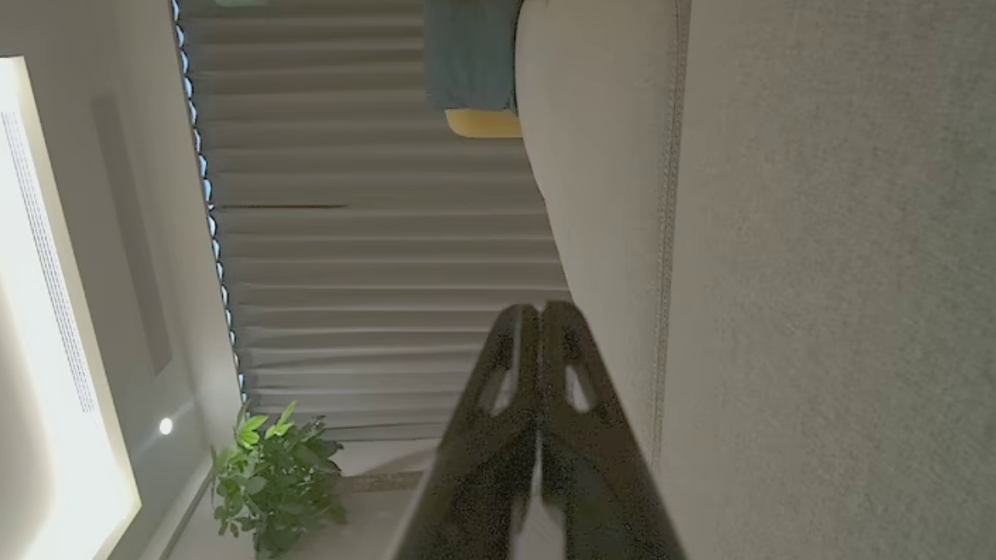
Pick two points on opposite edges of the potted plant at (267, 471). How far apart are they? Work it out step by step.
True size ≈ 65.7 cm
Endpoints: (234, 431), (314, 530)
Apparent size = √((314 − 234)² + (530 − 431)²) = 127 px
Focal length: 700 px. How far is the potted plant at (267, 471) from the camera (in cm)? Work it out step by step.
Distance from the camera = focal length × true size ÷ apparent size = 700 × 65.7 ÷ 127 = 362.1 cm
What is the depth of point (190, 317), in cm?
393.4
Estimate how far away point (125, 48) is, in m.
3.450
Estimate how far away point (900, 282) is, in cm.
18.7
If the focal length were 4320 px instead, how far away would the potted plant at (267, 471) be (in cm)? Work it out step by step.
Distance from the camera = focal length × true size ÷ apparent size = 4320 × 65.7 ÷ 127 = 2234.8 cm
